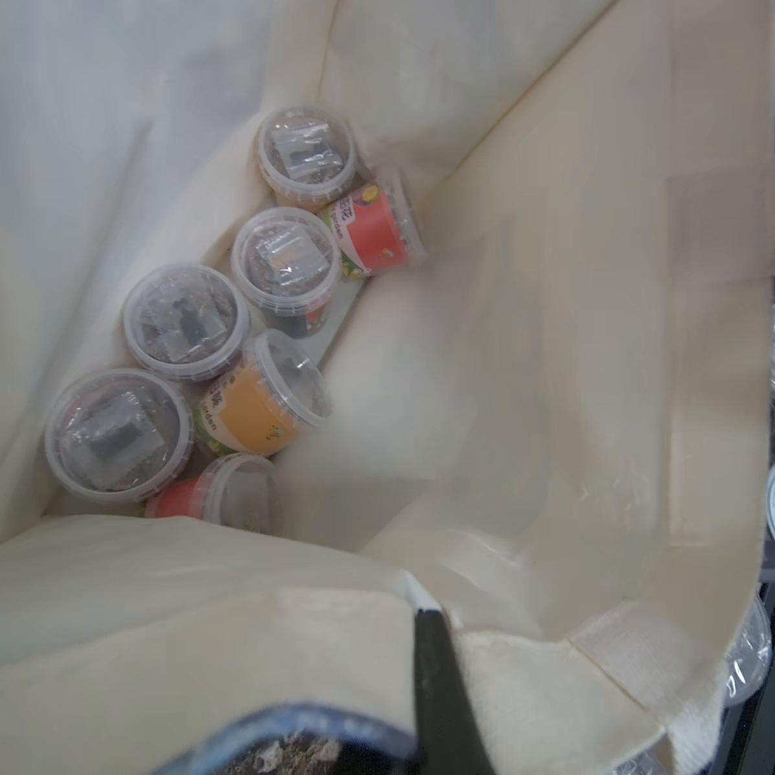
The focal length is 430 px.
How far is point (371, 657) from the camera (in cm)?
7.5
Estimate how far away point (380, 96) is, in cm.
26.1
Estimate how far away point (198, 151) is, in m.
0.252
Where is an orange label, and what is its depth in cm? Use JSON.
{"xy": [243, 421], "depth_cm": 24.3}
